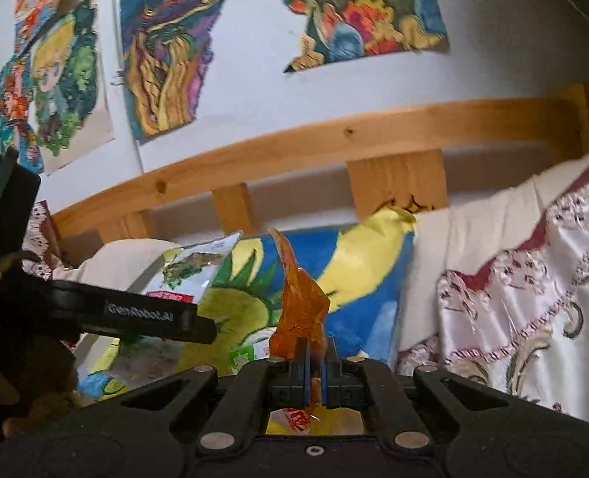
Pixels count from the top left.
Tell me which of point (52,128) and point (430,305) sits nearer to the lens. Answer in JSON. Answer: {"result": "point (430,305)"}
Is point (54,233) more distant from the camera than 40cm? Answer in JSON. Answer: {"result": true}
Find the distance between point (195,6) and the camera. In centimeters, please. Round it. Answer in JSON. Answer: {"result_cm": 43}
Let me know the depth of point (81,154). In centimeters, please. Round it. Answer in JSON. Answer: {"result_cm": 57}
